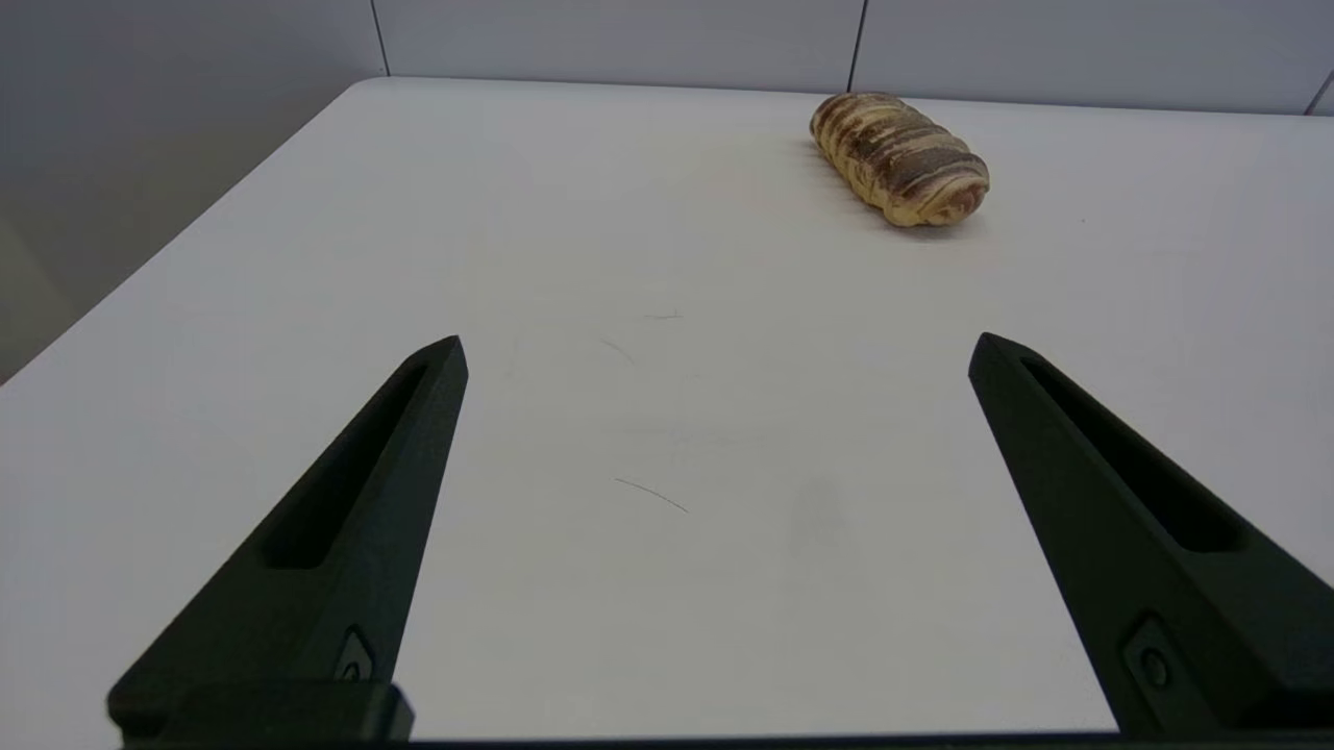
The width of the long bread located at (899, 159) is 6.6 cm.
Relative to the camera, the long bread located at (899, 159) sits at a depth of 40.0 cm.
